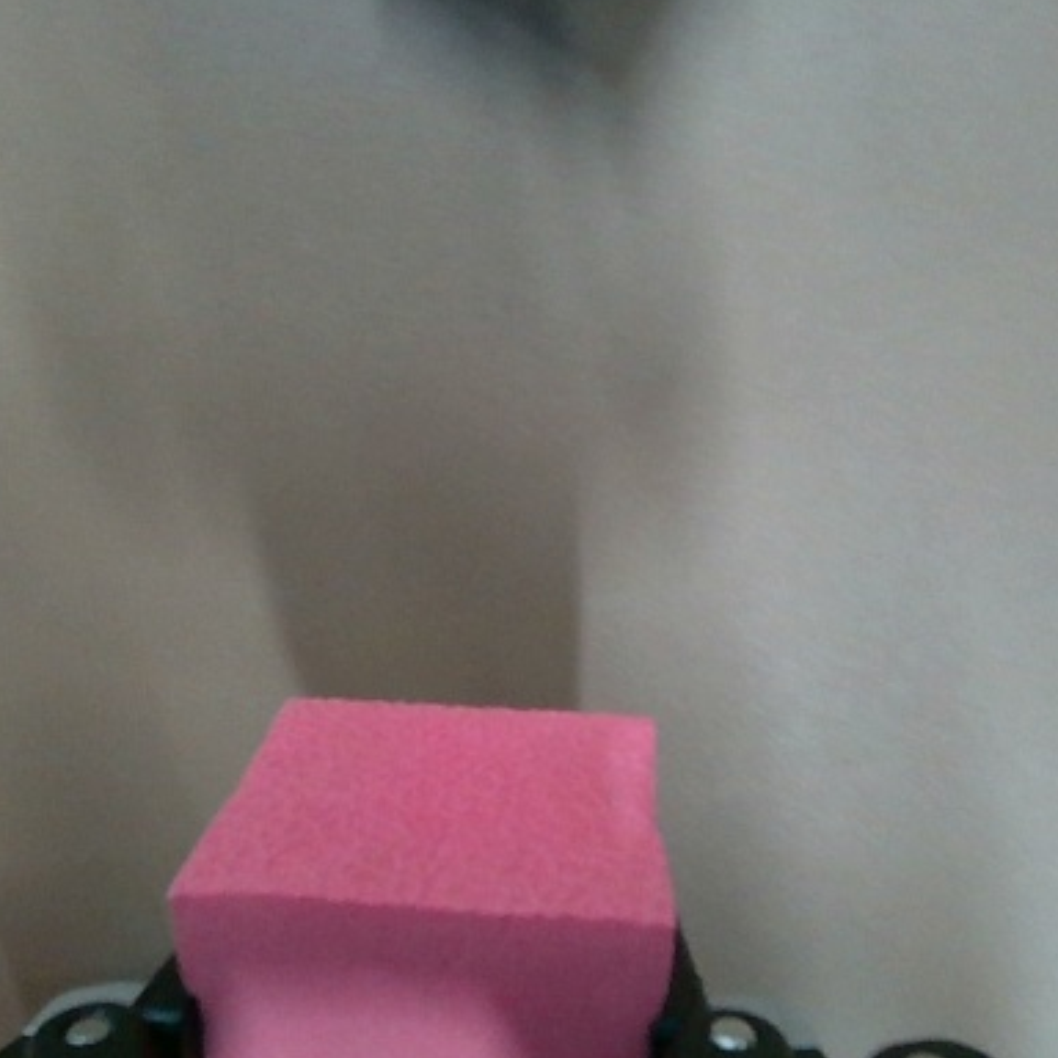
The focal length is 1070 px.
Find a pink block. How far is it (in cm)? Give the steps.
Position in the image: (428, 902)
Edge pixels: (183, 958), (670, 958)
Span in pixels = 670 − 183 = 487 px
Actual span ≈ 5.8 cm
Depth = focal length × actual span ÷ span in pixels = 1070 × 5.8 ÷ 487 = 12.7 cm
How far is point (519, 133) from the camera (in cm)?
21.8
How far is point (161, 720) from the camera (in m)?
0.257
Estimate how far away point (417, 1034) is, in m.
0.127
